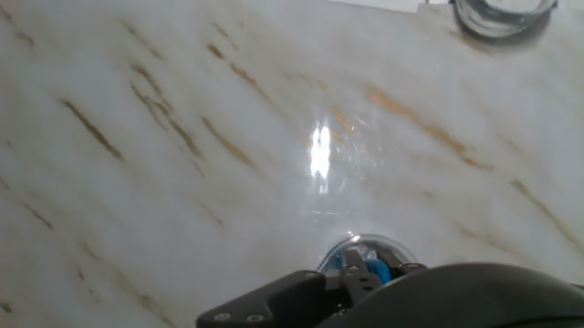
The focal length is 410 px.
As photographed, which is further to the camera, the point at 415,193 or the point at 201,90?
the point at 201,90

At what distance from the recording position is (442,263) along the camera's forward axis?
0.357 metres

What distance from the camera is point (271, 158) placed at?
0.378 m

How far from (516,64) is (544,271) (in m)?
0.184

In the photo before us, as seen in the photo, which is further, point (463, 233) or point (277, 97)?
point (277, 97)

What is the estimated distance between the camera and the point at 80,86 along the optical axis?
1.315 feet

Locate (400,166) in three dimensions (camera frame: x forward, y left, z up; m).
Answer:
(0.370, -0.092, 0.000)

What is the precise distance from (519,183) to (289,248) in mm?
209

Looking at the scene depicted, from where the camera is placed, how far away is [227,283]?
1.200 feet

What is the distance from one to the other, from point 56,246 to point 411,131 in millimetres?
342

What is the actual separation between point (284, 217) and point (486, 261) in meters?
0.178

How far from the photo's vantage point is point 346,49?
388 mm

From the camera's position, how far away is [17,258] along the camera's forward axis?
0.382 metres

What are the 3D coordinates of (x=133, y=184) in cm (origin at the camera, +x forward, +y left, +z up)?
(38.4, 15.2, -1.7)

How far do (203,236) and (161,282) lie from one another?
5.4cm

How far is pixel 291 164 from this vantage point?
376 millimetres

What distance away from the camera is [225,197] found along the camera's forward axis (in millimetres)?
376

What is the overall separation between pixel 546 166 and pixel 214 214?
29.5 cm

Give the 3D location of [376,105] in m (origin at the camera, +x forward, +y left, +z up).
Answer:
(0.379, -0.072, 0.056)

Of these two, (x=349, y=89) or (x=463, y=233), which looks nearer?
(x=463, y=233)

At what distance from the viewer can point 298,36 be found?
0.393 metres
